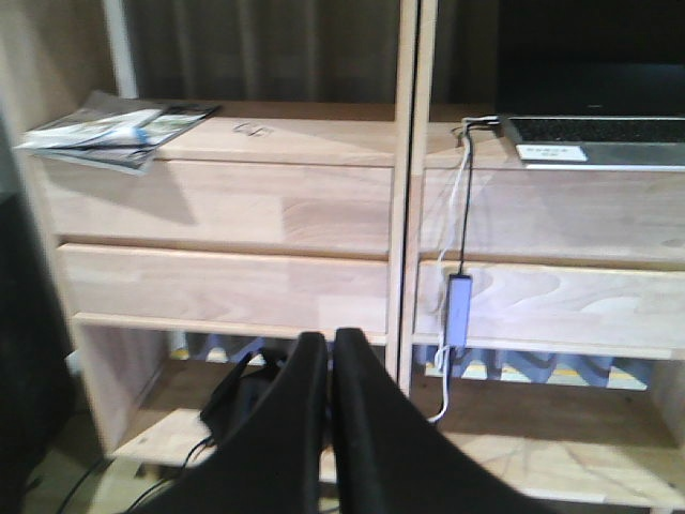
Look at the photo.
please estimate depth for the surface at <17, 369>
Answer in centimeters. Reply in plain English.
113.7 cm from the camera.
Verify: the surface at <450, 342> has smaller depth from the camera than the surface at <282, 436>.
No.
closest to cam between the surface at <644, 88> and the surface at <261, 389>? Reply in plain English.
The surface at <644, 88> is the nearer one.
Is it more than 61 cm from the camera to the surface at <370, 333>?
Yes.
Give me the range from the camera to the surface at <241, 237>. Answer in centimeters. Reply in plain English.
The depth is 83.8 cm.
